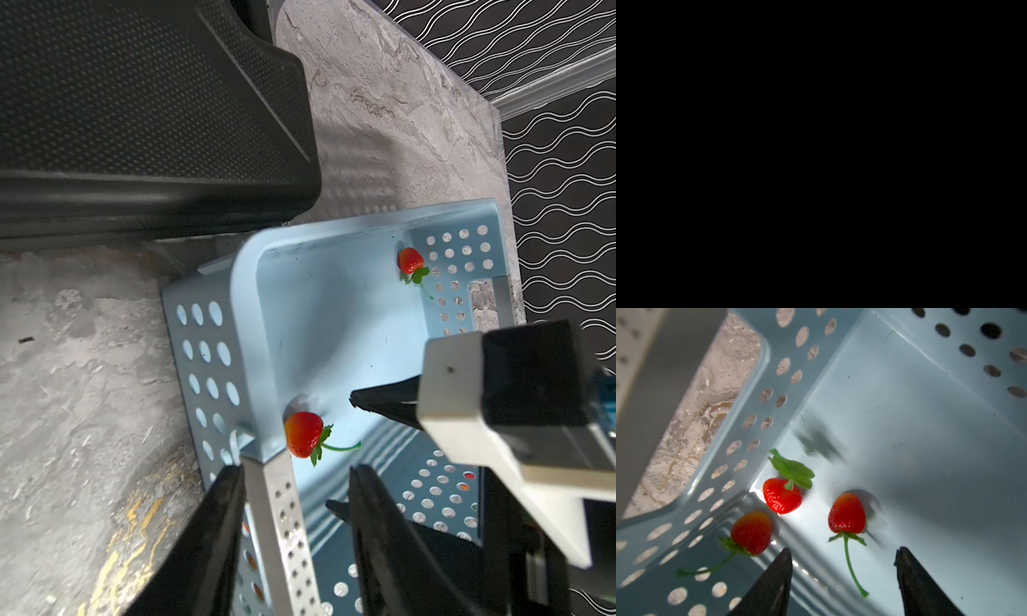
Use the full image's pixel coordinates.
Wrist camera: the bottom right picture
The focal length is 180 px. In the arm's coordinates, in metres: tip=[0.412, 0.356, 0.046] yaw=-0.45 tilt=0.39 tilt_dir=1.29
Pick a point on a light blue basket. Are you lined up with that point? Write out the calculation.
Light blue basket: at (1014, 369)
Where the gripper would land: (850, 541)
Error right in the image: about 0.074 m
Error up in the image: about 0.089 m
Image right, in the arm's axes = (cos(yaw), sin(yaw)) = (cos(-0.45), sin(-0.45)) = (0.900, -0.435)
Image up, in the arm's axes = (-sin(yaw), cos(yaw)) = (0.435, 0.900)
Move = error right * image right + error up * image up = 0.074 * (0.900, -0.435) + 0.089 * (0.435, 0.900) = (0.105, 0.048) m
Goal = tip + move = (0.412, 0.356) + (0.105, 0.048) = (0.517, 0.404) m
Length of the move = sqrt(0.105^2 + 0.048^2) = 0.115 m
Lined up (within 0.02 m)? 0.115 >= 0.02, so no
